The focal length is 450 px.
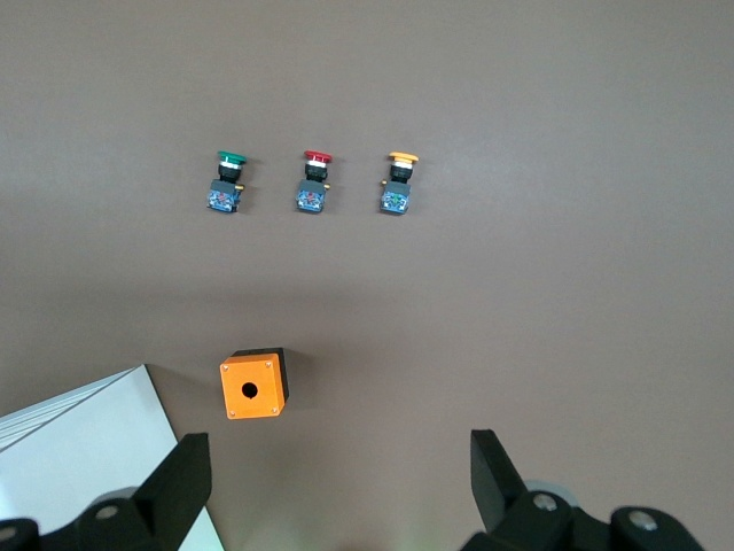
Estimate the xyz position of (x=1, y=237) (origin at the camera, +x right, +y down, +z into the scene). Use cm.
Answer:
(-53.6, -5.9, 64.0)

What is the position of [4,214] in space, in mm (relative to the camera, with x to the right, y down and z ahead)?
(-529, -91, 636)

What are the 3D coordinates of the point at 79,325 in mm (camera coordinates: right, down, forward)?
(-431, 71, 654)

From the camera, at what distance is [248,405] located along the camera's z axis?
23.46 inches

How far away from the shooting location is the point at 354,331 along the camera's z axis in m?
0.64

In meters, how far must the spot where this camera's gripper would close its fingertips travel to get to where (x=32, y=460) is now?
0.42

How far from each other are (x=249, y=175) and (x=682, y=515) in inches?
31.77

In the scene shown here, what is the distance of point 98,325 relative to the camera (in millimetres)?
653

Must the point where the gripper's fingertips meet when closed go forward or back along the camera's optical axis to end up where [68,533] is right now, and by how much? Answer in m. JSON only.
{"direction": "back", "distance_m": 0.060}

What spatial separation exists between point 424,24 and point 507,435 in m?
0.58

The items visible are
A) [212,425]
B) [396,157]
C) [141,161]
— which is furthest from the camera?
[212,425]

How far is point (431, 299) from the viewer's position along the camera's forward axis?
62.9cm

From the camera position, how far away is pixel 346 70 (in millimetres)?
592

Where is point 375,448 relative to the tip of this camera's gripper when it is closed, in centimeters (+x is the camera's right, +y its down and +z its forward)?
(2.0, 19.6, 49.9)

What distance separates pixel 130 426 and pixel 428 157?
0.53 metres

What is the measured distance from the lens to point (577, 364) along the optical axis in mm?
632

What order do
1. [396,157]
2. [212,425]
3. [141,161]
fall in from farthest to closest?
1. [212,425]
2. [141,161]
3. [396,157]

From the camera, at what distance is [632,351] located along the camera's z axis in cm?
62.6

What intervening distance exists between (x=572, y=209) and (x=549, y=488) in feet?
1.34

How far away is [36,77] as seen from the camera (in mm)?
608

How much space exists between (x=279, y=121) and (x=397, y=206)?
0.657 ft

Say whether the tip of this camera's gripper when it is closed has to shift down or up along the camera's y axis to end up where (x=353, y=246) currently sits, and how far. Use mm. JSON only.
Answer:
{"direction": "up", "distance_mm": 103}

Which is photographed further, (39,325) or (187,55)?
(39,325)

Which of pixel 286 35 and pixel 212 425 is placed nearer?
pixel 286 35

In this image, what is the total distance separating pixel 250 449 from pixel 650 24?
806 millimetres

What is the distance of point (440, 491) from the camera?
667 millimetres

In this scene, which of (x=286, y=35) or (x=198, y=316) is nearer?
(x=286, y=35)
